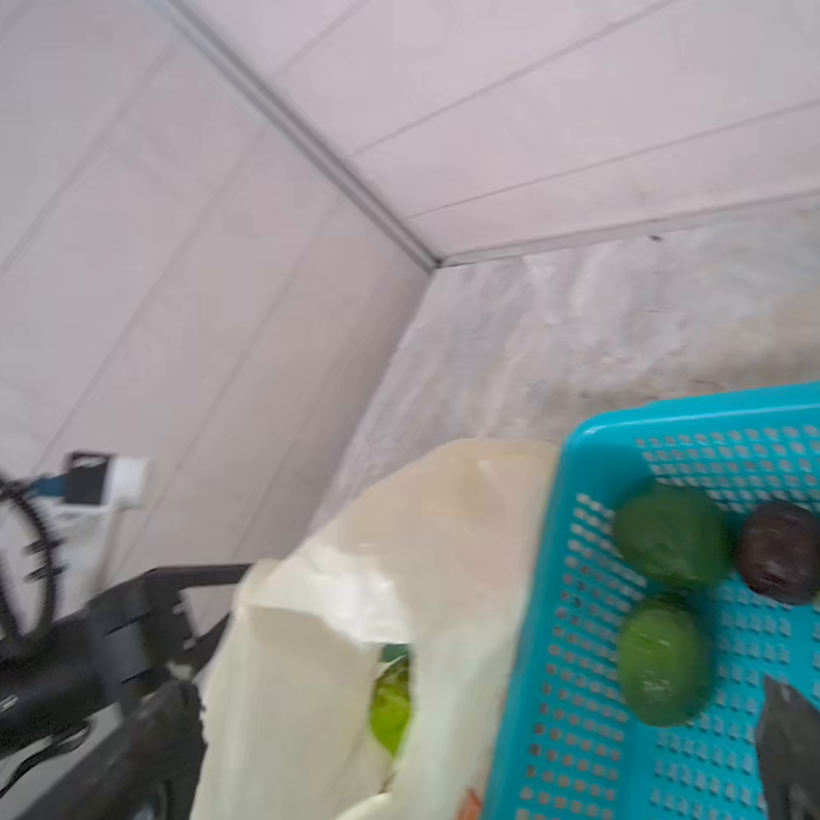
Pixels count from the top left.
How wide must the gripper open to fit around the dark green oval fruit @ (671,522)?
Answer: 73 millimetres
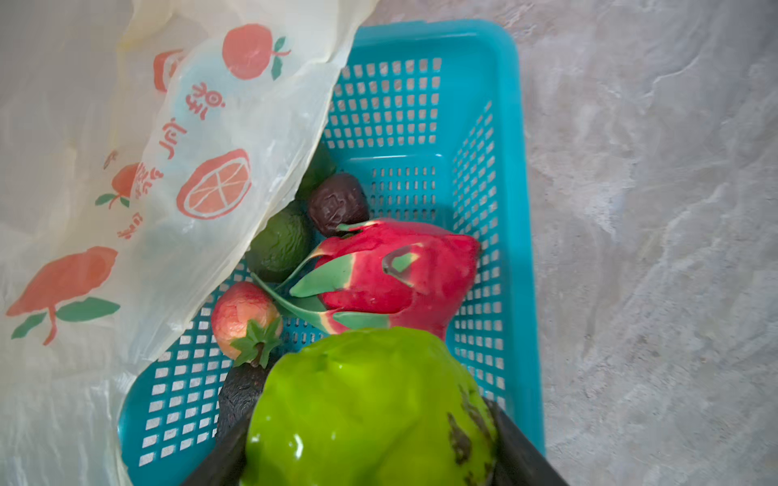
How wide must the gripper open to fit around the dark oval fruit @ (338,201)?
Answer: 51 millimetres
